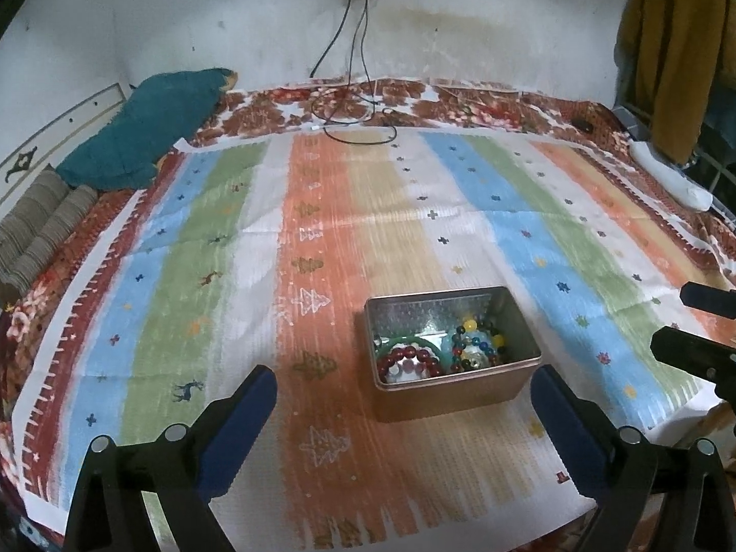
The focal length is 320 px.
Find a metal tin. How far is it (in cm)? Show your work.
Location: (424, 314)
Edge pixels: (445, 291), (461, 410)
Span in the image = sqrt((461 - 445)**2 + (410 - 291)**2) = 120 px
Physical span ~ 11.1 cm
Distance = focal length * physical span / span in the image = 320 * 11.1 / 120 = 29.6 cm
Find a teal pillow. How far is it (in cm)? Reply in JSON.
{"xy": [167, 106], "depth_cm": 60.1}
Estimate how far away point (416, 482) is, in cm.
21.3
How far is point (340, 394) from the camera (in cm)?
26.8
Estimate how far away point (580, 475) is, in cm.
6.5
